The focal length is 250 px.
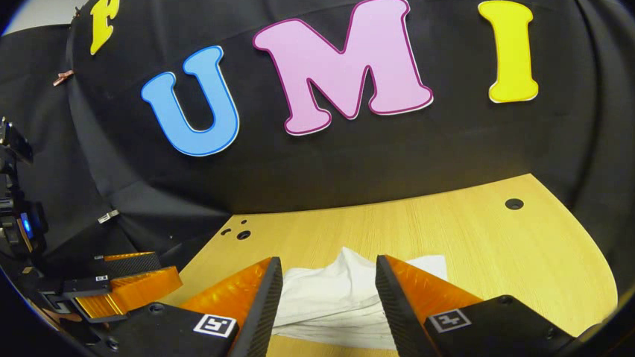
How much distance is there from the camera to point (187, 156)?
648mm

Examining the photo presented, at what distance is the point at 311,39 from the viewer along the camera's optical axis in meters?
0.435

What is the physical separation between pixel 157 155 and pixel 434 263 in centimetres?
83.7

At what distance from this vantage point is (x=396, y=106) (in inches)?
20.00

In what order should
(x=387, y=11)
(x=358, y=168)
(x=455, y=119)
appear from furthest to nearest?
1. (x=358, y=168)
2. (x=455, y=119)
3. (x=387, y=11)

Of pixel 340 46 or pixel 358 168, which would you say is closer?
pixel 340 46

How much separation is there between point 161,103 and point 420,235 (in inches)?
31.06

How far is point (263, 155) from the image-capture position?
2.055 feet

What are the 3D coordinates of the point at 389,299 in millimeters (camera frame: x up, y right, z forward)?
(-79, 39, 116)

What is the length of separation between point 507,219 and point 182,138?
0.904m

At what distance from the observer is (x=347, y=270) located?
0.488m

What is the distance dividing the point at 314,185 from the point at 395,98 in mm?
345

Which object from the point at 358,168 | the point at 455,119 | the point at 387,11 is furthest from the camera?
the point at 358,168

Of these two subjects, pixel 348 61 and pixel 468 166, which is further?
pixel 468 166

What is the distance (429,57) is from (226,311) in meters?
0.581

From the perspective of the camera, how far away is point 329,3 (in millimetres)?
384

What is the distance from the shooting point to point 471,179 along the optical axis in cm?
60.3

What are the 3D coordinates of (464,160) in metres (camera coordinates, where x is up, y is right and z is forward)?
(0.047, 0.403, 0.569)

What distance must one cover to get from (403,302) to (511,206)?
0.613 m

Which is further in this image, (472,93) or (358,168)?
(358,168)

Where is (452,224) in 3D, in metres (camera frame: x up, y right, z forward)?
(-0.139, 0.336, 0.526)

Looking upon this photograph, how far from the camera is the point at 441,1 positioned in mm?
335

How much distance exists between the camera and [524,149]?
0.506 meters
